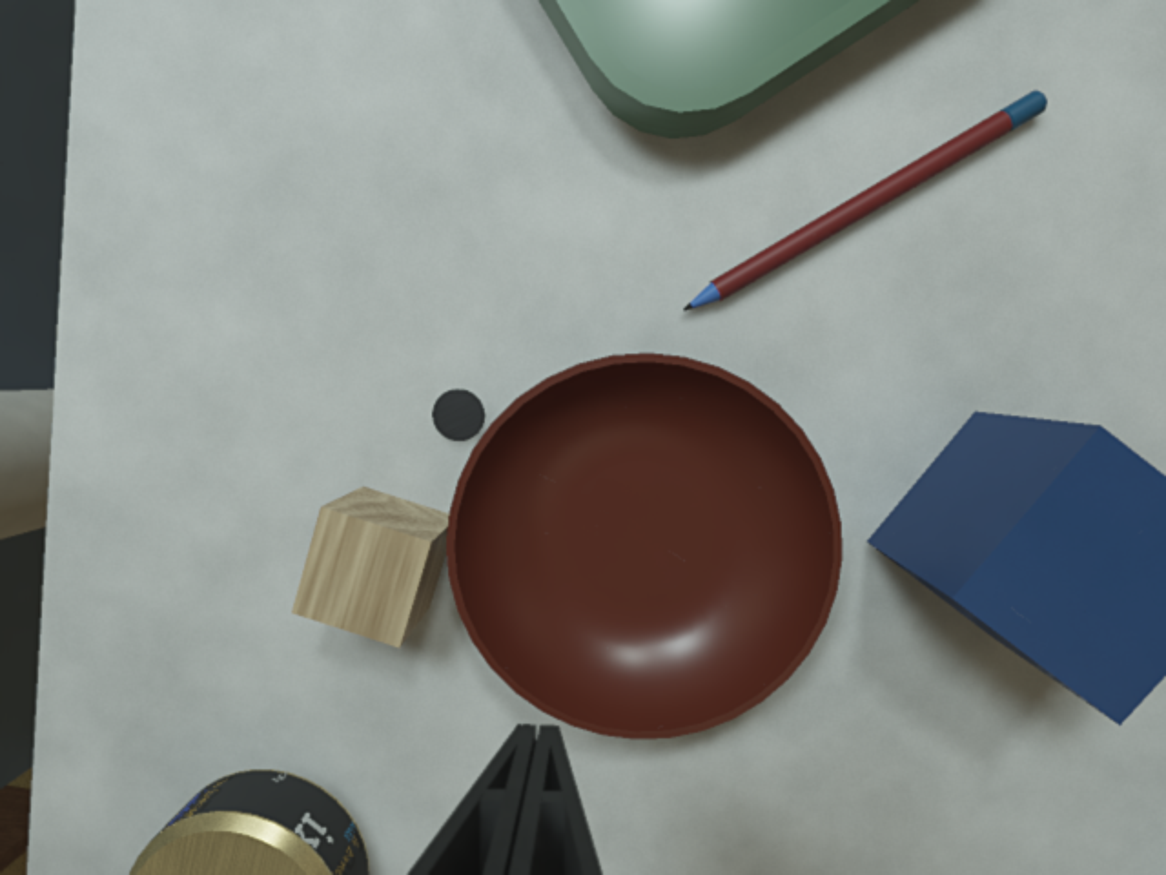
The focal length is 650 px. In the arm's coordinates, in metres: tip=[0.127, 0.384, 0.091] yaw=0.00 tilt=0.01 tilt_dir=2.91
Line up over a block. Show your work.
Block: at (372, 566)
Spot straight below the gripper: (576, 540)
Error right in the image ≈ -0.068 m
Error up in the image ≈ -0.001 m
Image right, in the arm's axes = (cos(yaw), sin(yaw)) = (cos(0.00), sin(0.00)) = (1.000, 0.000)
Image up, in the arm's axes = (-sin(yaw), cos(yaw)) = (0.000, 1.000)
Move = error right · image right + error up · image up = -0.068 · (1.000, 0.000) + (-0.001) · (0.000, 1.000) = (-0.068, -0.001) m
Target = tip + move = (0.127, 0.384) + (-0.068, -0.001) = (0.059, 0.383) m
Distance to move = √((-0.068)² + (-0.001)²) = 0.068 m
Lined up to begin with (within 0.02 m)? 0.068 ≥ 0.02, so no
